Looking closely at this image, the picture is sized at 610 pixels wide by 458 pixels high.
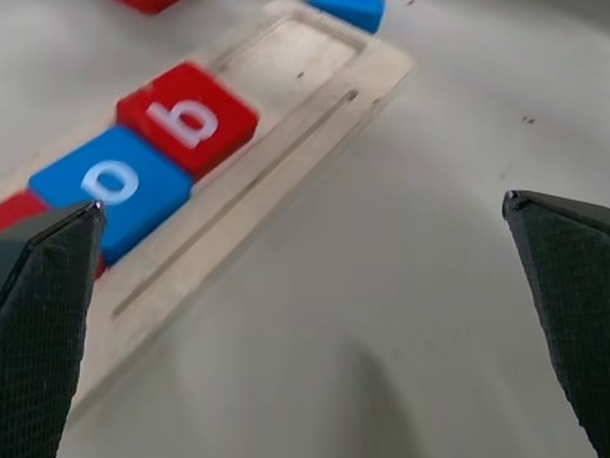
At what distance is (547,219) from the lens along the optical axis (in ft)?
0.306

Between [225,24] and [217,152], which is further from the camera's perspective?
[225,24]

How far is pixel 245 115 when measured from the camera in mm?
167

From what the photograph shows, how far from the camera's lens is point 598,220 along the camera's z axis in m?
0.082

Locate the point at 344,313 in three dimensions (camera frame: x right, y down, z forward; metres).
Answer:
(0.009, 0.020, 0.142)

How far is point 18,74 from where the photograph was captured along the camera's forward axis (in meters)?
0.178

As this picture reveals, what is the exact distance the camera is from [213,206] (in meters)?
0.152

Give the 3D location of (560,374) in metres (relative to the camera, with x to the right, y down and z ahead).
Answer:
(0.038, 0.022, 0.092)

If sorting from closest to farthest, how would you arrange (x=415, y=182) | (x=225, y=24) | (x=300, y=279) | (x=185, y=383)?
1. (x=185, y=383)
2. (x=300, y=279)
3. (x=415, y=182)
4. (x=225, y=24)

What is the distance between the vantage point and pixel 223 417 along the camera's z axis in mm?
122

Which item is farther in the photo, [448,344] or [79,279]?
[448,344]

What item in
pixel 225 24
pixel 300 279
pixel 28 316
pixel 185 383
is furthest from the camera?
pixel 225 24

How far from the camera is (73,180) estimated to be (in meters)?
0.141

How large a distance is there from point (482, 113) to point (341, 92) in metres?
0.049

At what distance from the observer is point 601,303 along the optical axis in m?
0.081

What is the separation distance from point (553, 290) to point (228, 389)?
6.8 centimetres

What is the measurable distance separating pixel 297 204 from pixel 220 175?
0.89 inches

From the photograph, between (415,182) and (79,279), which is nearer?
(79,279)

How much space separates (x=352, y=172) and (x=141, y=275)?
0.070 m

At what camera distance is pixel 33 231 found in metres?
0.081

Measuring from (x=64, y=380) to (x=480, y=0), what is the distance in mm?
235

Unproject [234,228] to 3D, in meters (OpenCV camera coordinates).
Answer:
(-0.018, 0.000, 0.149)

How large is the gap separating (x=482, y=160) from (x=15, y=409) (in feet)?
0.506
